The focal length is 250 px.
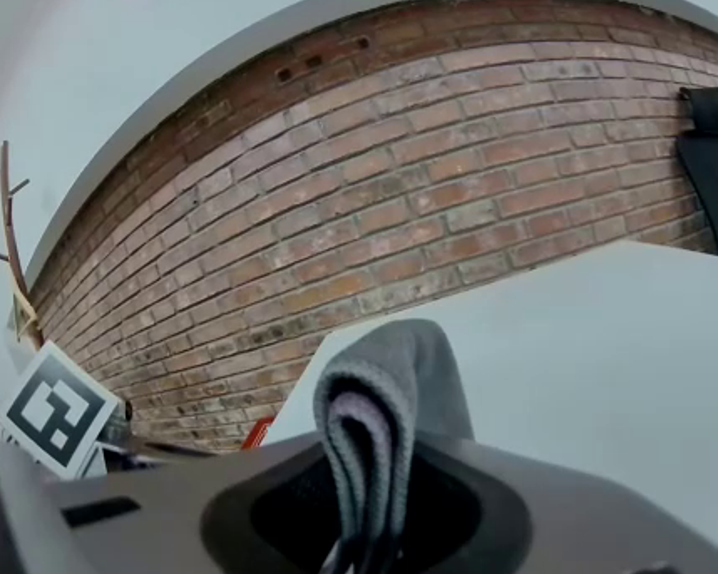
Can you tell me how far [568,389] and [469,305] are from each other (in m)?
0.29

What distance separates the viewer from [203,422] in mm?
784

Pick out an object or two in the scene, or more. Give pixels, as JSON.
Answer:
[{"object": "cloth", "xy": [389, 387]}]

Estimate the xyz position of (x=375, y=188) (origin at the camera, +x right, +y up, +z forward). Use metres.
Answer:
(0.036, 0.218, 0.539)

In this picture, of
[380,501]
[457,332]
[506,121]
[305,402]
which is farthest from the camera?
[506,121]

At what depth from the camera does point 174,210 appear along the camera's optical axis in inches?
24.29

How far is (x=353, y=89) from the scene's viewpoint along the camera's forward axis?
1.628 feet

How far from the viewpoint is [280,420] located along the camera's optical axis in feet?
1.05

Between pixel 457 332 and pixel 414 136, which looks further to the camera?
pixel 414 136

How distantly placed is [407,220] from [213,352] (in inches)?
26.20

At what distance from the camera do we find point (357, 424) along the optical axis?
0.07 meters

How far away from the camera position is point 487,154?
48.8cm

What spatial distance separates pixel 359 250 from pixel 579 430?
50.4cm

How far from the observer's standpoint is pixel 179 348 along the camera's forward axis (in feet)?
2.35

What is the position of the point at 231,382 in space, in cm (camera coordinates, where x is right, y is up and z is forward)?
(-39.9, -29.2, 71.2)

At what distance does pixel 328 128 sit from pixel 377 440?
2.017 ft

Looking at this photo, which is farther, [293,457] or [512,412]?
[512,412]

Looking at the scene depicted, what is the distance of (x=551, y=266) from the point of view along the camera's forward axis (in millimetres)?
503
